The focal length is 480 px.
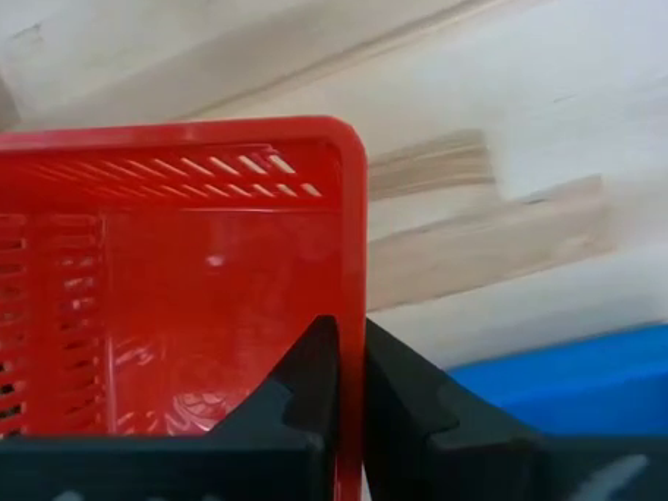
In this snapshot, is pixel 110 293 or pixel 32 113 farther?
pixel 32 113

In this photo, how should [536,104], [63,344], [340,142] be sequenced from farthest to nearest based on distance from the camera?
[536,104], [63,344], [340,142]

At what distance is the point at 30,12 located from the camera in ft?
0.828

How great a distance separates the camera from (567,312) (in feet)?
0.889

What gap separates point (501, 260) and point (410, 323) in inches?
2.43

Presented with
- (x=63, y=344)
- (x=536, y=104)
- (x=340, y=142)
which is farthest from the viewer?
(x=536, y=104)

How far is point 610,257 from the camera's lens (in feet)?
0.853

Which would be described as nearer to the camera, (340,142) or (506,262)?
(340,142)

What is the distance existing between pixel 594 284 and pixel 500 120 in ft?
0.338

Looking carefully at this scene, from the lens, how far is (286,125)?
0.081 metres

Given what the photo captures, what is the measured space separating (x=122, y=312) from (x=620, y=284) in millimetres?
249

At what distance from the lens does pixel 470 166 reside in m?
0.254

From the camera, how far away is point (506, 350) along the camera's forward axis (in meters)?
0.281

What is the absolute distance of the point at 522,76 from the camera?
23.9cm

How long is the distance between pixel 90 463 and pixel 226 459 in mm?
10

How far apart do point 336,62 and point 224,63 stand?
0.060 metres

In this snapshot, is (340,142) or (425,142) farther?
(425,142)

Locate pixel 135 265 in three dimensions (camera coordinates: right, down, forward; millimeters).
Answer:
(-68, 5, 158)

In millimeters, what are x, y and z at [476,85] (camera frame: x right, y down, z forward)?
(71, -82, 242)

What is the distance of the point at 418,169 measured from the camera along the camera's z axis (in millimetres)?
257

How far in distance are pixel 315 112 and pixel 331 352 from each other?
19.2cm

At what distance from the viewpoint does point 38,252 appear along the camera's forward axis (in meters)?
0.139

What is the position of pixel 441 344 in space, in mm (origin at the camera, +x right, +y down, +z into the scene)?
(63, 56, 284)
